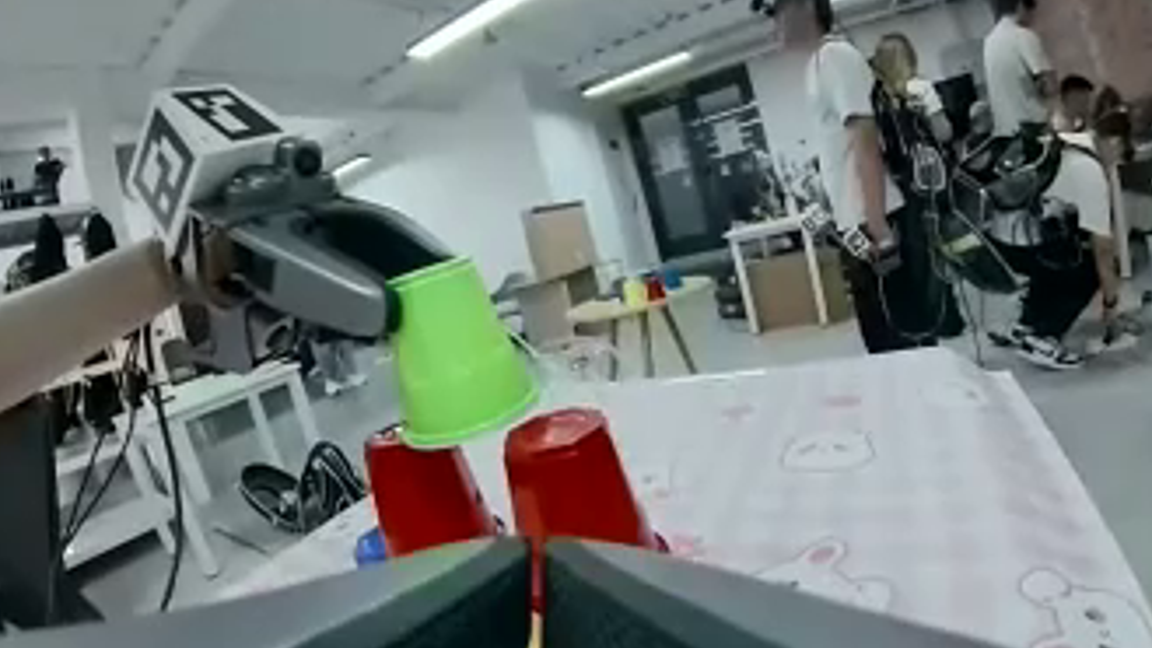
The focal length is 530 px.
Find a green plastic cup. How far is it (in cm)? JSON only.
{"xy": [460, 373], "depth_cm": 23.2}
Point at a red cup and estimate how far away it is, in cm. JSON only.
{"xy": [428, 502], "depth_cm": 26.6}
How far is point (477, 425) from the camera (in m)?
0.23
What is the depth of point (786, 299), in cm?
351.7
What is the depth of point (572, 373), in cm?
65.2
